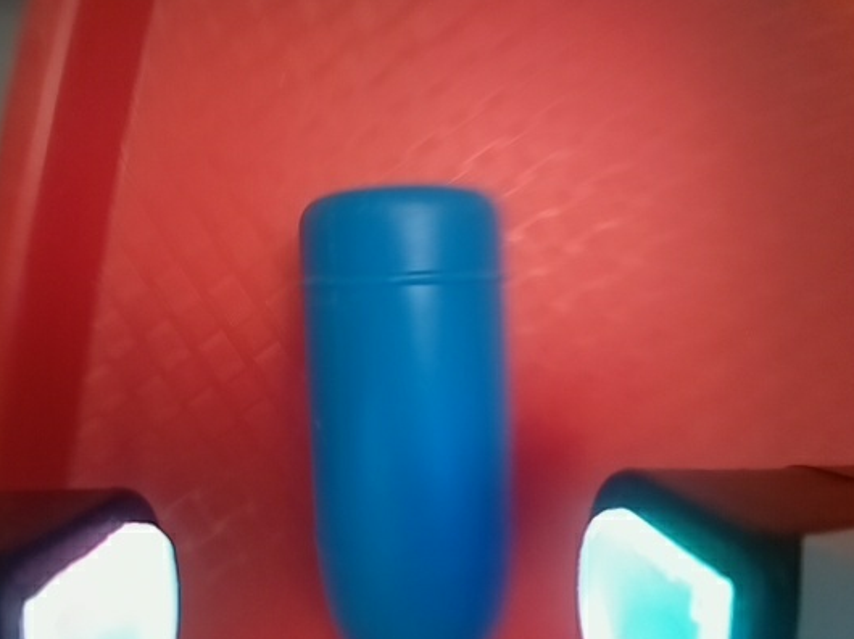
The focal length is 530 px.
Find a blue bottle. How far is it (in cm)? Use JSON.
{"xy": [406, 425], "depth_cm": 8.7}
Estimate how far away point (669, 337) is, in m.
0.113
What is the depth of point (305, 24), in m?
0.109
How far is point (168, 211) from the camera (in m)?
0.113
